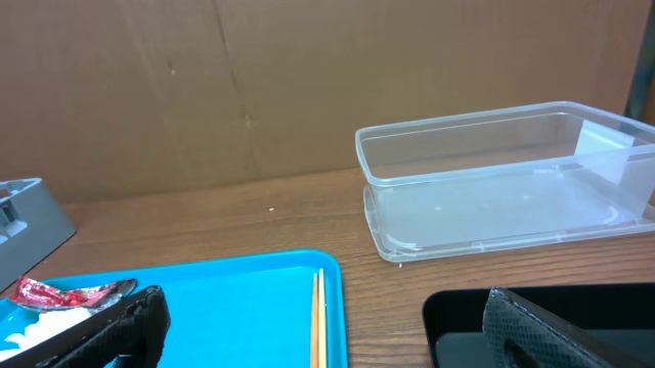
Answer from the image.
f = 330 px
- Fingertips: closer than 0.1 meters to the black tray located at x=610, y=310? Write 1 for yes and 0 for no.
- 0
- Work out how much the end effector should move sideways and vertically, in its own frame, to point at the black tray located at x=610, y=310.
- right: 0.222 meters, then down: 0.126 meters
